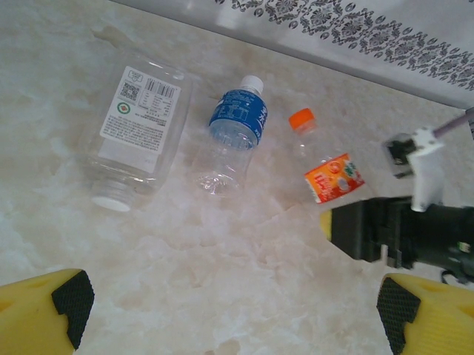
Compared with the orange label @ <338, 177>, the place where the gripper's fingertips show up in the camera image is lower.
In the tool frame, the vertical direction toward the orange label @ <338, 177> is down.
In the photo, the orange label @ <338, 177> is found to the right of the gripper.
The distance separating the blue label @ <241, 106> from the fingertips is 265mm.
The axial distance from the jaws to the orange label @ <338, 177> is 224mm.
